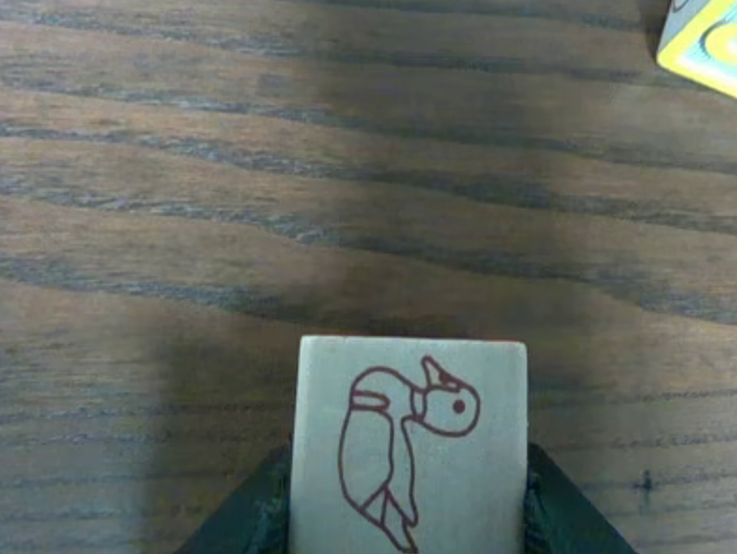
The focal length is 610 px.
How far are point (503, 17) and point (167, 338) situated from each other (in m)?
0.090

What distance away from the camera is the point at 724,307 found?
114mm

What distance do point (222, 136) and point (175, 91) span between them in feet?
0.041

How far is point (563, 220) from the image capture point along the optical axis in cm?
11.5

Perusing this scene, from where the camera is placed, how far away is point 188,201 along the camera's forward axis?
11.3 centimetres

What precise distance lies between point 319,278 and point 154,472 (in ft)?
0.140

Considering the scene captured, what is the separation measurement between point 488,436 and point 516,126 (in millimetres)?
65

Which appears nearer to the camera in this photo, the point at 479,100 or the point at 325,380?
the point at 325,380

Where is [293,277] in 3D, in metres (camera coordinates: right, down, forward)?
(-0.013, 0.000, 0.111)

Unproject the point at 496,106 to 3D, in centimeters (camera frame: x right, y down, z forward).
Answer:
(2.5, -3.4, 11.8)

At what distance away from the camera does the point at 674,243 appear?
115 mm

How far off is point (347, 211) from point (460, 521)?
0.059 m

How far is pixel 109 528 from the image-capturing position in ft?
0.339

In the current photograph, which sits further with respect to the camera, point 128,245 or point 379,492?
point 128,245

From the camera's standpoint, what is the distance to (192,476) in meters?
0.105

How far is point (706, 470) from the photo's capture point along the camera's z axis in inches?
4.29

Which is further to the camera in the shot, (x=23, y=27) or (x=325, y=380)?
(x=23, y=27)

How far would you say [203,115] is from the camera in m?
0.115

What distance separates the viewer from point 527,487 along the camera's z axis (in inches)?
3.05

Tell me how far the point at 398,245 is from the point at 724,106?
7.5 cm

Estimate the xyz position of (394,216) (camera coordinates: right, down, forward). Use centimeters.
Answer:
(0.5, -1.1, 11.4)
